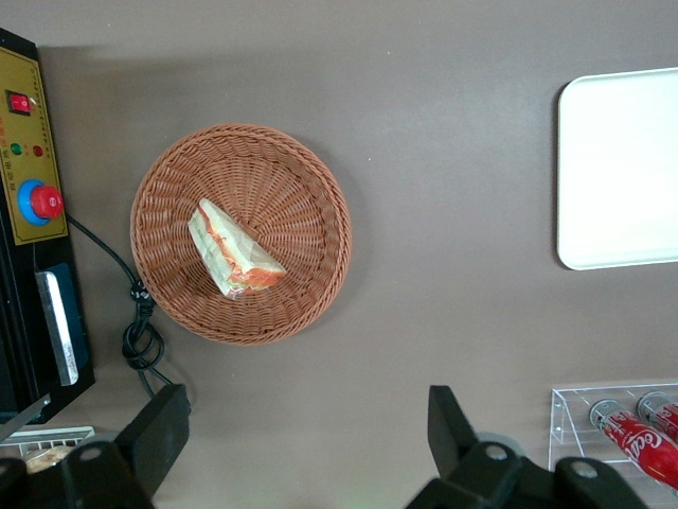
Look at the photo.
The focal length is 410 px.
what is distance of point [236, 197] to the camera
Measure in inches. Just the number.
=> 22.3
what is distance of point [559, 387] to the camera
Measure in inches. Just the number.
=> 25.1
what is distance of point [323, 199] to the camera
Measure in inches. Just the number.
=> 21.7
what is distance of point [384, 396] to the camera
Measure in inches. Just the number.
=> 25.3
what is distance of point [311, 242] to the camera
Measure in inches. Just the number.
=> 22.9
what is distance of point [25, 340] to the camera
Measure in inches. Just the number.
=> 19.5
